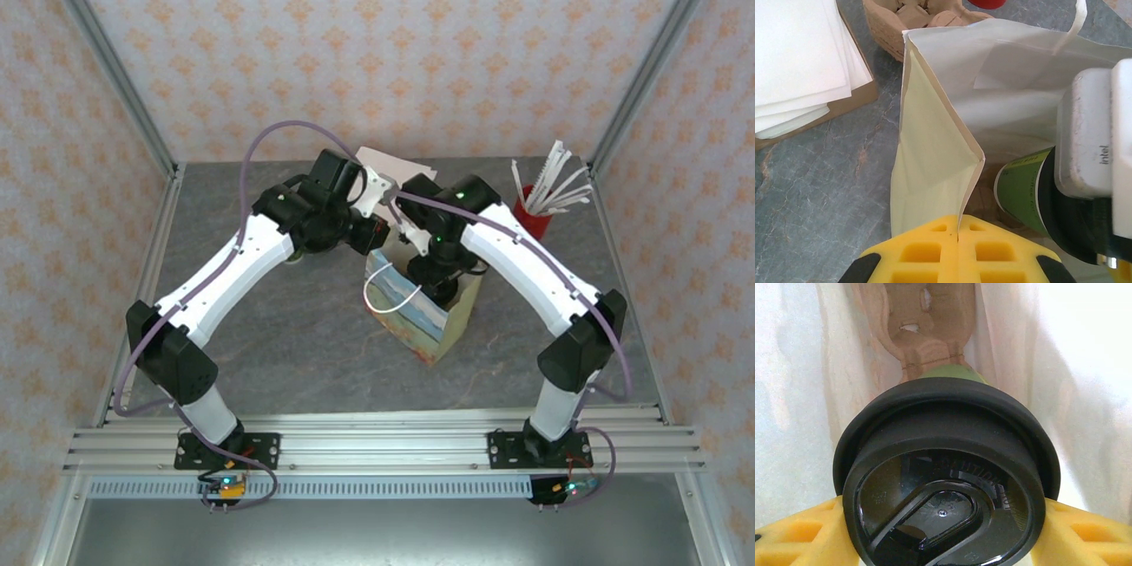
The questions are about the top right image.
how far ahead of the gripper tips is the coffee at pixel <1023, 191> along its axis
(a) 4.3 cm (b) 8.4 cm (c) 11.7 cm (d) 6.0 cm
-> (b)
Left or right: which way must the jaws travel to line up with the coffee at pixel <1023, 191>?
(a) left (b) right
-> (b)
